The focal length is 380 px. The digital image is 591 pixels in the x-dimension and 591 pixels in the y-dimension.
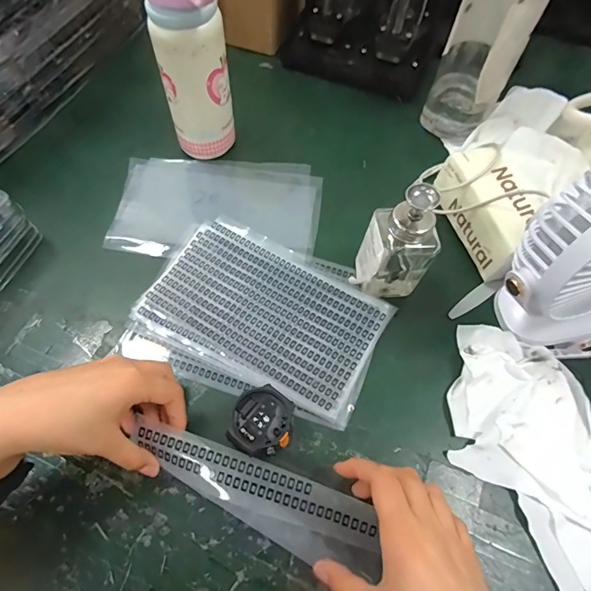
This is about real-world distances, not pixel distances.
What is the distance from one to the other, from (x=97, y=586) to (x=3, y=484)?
107 mm

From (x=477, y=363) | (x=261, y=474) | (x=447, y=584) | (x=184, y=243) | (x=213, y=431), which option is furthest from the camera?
(x=184, y=243)

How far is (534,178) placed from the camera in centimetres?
40.9

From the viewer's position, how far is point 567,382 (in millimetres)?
365

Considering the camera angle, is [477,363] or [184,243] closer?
[477,363]

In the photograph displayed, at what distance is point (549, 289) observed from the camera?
28.9 cm

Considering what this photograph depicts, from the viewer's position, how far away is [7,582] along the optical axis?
25.8 centimetres

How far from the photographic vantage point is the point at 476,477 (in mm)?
324

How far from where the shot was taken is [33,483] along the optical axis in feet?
0.963

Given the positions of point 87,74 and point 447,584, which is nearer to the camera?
point 447,584

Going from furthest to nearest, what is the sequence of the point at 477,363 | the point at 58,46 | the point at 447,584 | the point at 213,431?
the point at 58,46, the point at 477,363, the point at 213,431, the point at 447,584

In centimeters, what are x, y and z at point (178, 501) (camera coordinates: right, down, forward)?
(-9.5, 16.8, 29.5)

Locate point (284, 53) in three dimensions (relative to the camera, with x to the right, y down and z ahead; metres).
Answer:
(-0.019, -0.369, 0.615)

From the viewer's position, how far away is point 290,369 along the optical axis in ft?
1.159

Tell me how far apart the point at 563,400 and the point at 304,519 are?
0.260m

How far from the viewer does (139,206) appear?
452mm

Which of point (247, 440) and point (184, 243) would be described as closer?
point (247, 440)

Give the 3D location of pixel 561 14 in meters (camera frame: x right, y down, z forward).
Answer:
(0.430, -0.454, 0.689)

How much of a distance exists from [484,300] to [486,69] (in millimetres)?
258

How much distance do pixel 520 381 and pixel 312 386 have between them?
0.628 feet

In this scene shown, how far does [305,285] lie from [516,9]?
0.344 meters

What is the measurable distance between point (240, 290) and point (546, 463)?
0.313 m

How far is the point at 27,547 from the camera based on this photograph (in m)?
0.271
